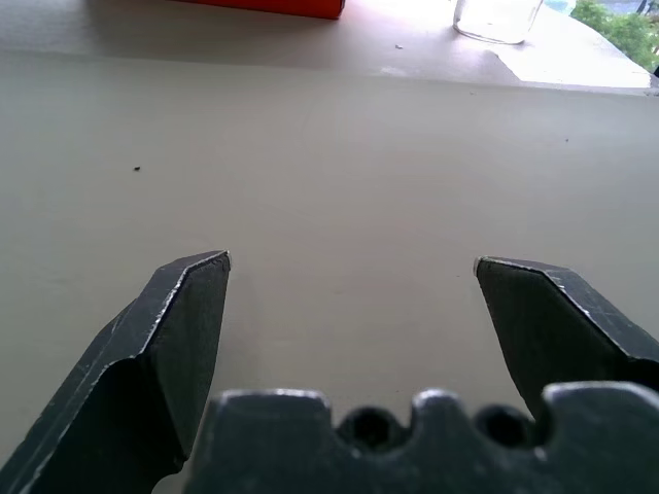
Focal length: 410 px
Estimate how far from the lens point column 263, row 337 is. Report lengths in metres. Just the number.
0.095
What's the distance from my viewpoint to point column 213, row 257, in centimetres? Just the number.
9.0
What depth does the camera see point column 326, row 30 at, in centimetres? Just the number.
29.8
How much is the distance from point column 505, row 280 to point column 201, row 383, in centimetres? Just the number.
6.7
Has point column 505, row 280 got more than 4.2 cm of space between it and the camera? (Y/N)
Y
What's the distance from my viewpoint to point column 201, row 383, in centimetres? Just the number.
7.7
